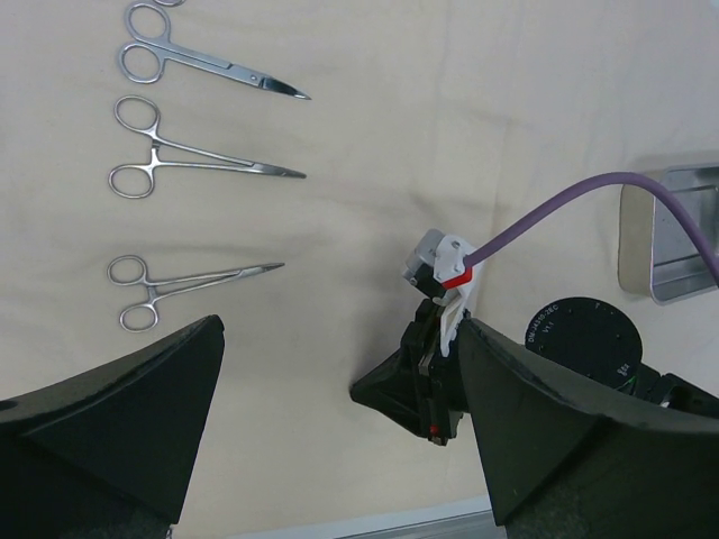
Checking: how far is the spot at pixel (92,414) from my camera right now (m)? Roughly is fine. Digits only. 0.08
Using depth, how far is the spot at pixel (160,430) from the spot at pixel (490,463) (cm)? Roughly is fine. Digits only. 8
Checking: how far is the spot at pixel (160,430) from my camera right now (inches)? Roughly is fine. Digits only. 4
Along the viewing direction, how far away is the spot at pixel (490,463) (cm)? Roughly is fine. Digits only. 11
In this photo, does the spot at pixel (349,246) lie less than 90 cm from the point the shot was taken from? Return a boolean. true
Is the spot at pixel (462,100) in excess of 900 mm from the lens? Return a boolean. false
